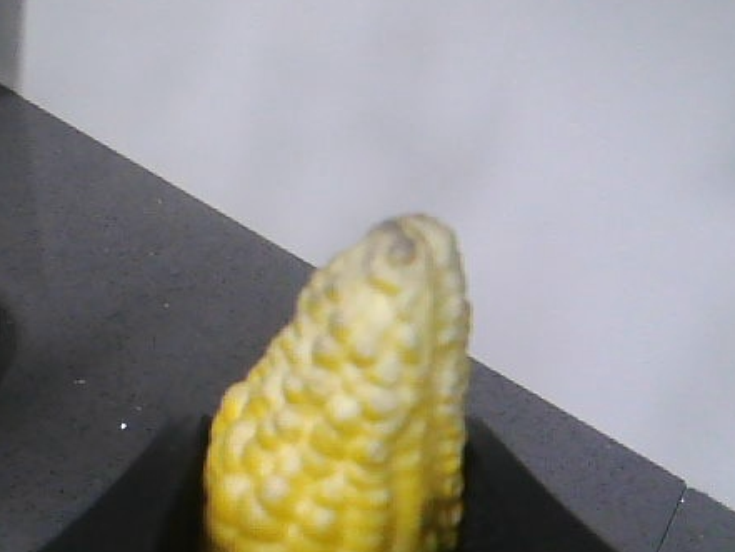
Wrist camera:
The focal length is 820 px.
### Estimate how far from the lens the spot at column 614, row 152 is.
about 64.7cm

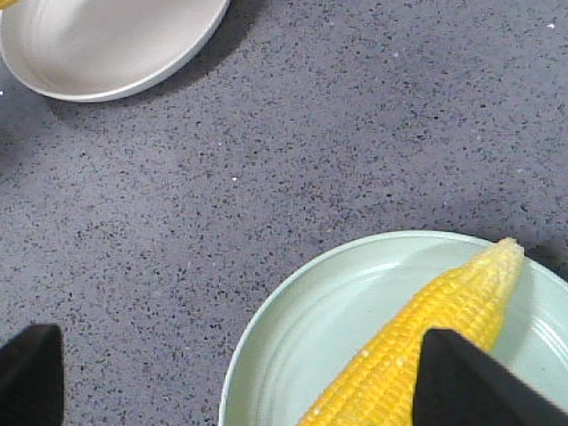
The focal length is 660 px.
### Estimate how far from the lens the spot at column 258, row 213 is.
about 39.8cm

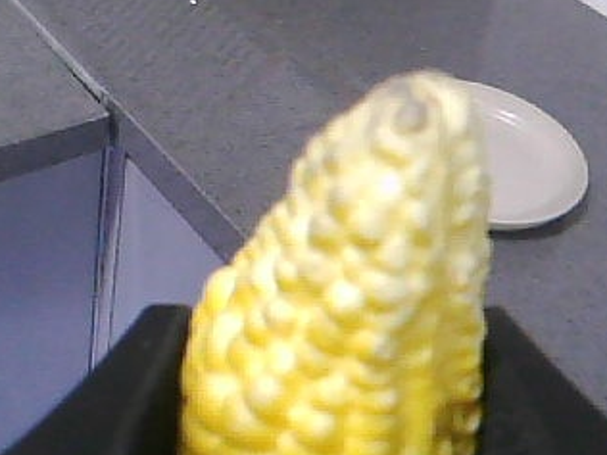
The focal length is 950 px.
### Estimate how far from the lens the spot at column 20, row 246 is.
about 89.7cm

